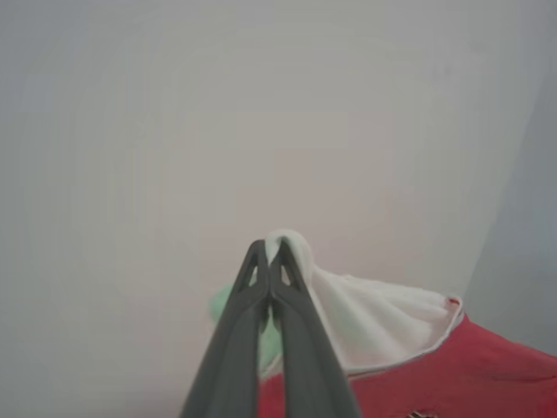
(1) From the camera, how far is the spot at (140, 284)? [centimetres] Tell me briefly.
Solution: In camera coordinates, the spot at (140, 284) has a depth of 27.3 cm.
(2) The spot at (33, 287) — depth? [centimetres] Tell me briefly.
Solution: From the lens, the spot at (33, 287) is about 23.9 cm away.
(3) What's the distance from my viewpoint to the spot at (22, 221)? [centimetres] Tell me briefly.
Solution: Along the camera's viewing axis, the spot at (22, 221) is 24.8 cm out.
